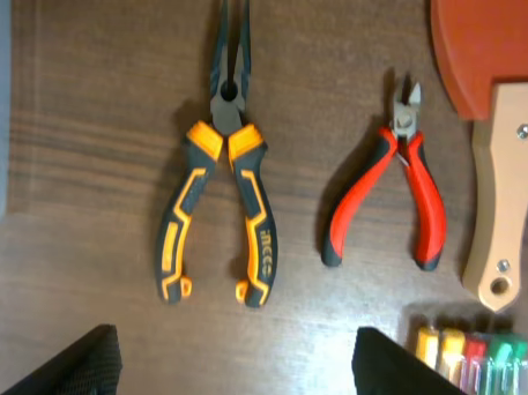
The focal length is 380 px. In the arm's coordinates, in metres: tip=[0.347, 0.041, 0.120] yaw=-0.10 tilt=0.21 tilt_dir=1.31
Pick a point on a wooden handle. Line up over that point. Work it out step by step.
Wooden handle: pixel (511, 138)
Going straight down, the gripper lands at: (226, 217)
Offset right in the image ≈ 0.150 m
Offset up in the image ≈ 0.048 m
Image right, in the arm's axes = (cos(yaw), sin(yaw)) = (cos(-0.10), sin(-0.10)) = (0.995, -0.100)
Image up, in the arm's axes = (-sin(yaw), cos(yaw)) = (0.100, 0.995)
Move = offset right · image right + offset up · image up = 0.150 · (0.995, -0.100) + 0.048 · (0.100, 0.995) = (0.154, 0.033) m
New position = tip + move = (0.347, 0.041) + (0.154, 0.033) = (0.501, 0.074) m
Length of the move = √(0.154² + 0.033²) = 0.157 m
Lined up to begin with (within 0.02 m)? 0.157 ≥ 0.02, so no
